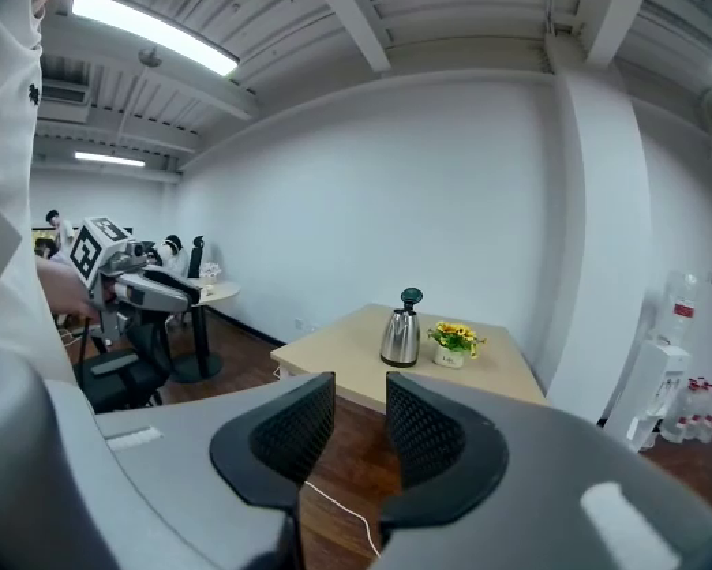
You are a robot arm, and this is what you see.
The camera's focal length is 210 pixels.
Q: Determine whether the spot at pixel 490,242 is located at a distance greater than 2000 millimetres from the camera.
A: No.
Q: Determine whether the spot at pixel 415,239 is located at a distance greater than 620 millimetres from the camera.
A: Yes.
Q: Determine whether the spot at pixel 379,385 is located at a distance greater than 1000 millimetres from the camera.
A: No.
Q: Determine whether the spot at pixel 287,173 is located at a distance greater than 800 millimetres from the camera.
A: Yes.
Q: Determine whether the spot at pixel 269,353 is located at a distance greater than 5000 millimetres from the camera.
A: No.
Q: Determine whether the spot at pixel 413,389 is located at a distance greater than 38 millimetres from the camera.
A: Yes.
